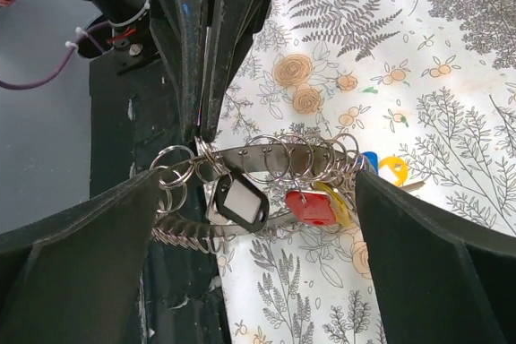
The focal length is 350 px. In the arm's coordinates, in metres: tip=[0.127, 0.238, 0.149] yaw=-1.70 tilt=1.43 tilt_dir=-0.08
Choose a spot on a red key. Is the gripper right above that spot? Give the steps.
Red key: pixel (325, 218)
Where the gripper would land: (320, 250)
Error right in the picture ≈ 0.012 m
Error up in the picture ≈ 0.012 m
Picture right, in the arm's axes = (cos(yaw), sin(yaw)) = (cos(-1.70), sin(-1.70)) = (-0.129, -0.992)
Picture up, in the arm's axes = (-sin(yaw), cos(yaw)) = (0.992, -0.129)
Move = error right * picture right + error up * picture up = 0.012 * (-0.129, -0.992) + 0.012 * (0.992, -0.129) = (0.010, -0.013) m
Goal = tip + move = (0.127, 0.238) + (0.010, -0.013) = (0.137, 0.225) m
Length of the move = sqrt(0.010^2 + (-0.013)^2) = 0.016 m
Lined up (within 0.02 m)? 0.016 < 0.02, so yes
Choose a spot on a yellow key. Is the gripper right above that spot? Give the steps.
Yellow key: pixel (397, 164)
Where the gripper would land: (320, 250)
Error right in the picture ≈ 0.065 m
Error up in the picture ≈ 0.059 m
Picture right, in the arm's axes = (cos(yaw), sin(yaw)) = (cos(-1.70), sin(-1.70)) = (-0.129, -0.992)
Picture up, in the arm's axes = (-sin(yaw), cos(yaw)) = (0.992, -0.129)
Move = error right * picture right + error up * picture up = 0.065 * (-0.129, -0.992) + 0.059 * (0.992, -0.129) = (0.050, -0.072) m
Goal = tip + move = (0.127, 0.238) + (0.050, -0.072) = (0.177, 0.166) m
Length of the move = sqrt(0.050^2 + (-0.072)^2) = 0.088 m
Lined up (within 0.02 m)? 0.088 >= 0.02, so no
